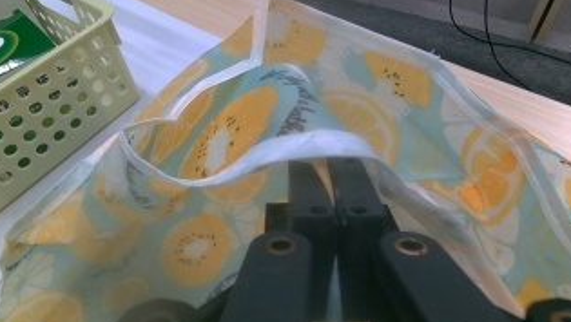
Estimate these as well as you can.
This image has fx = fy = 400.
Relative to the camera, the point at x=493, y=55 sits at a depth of 126cm.
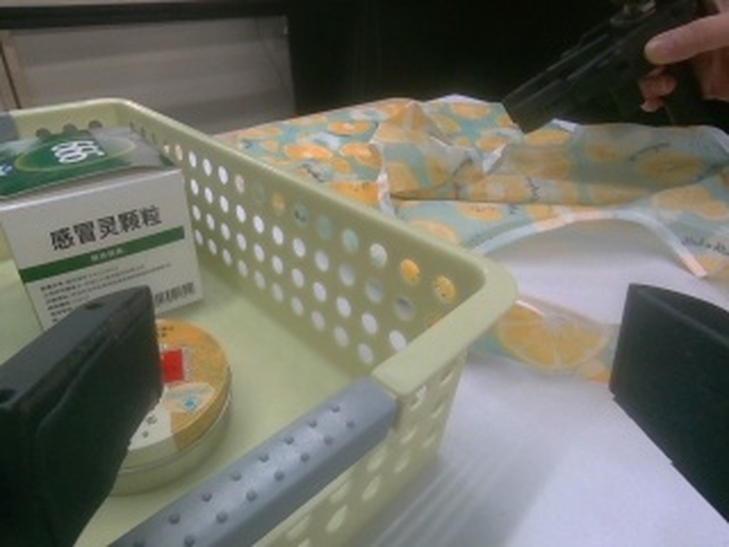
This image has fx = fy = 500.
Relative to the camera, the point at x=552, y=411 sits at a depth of 22cm.
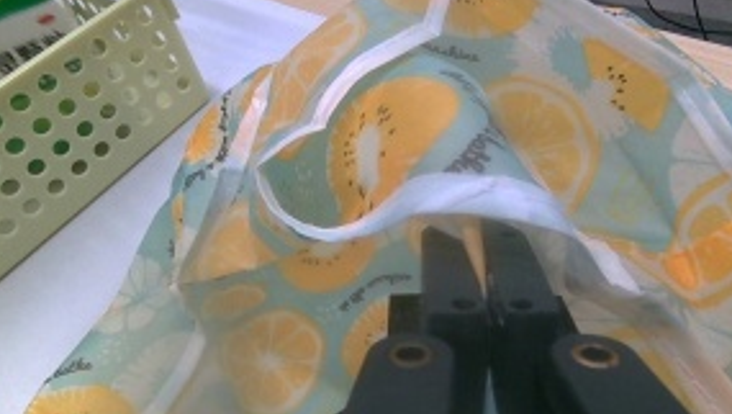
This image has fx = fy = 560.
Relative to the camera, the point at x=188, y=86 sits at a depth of 35cm.
